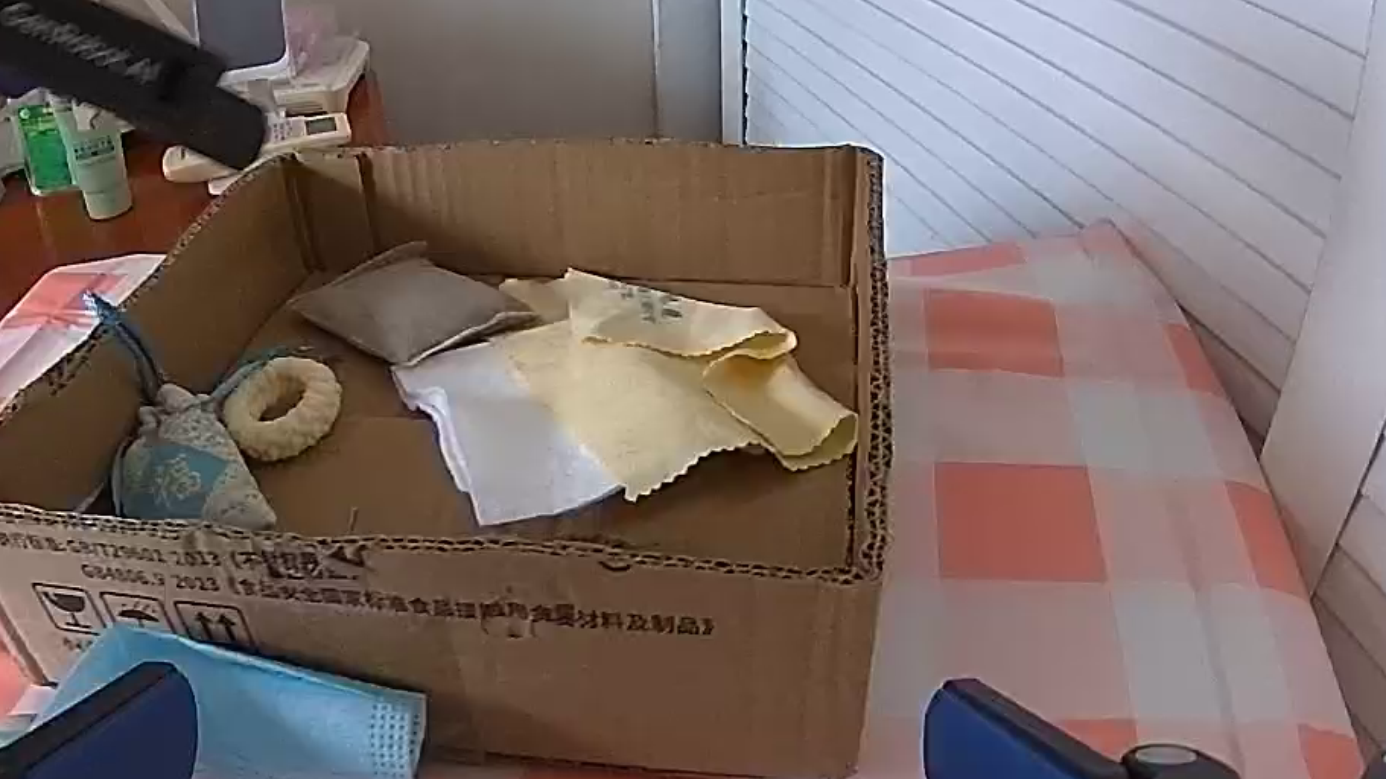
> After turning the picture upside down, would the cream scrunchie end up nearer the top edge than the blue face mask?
No
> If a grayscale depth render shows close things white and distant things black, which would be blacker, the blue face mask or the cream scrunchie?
The cream scrunchie
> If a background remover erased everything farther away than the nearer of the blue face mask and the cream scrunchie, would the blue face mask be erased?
No
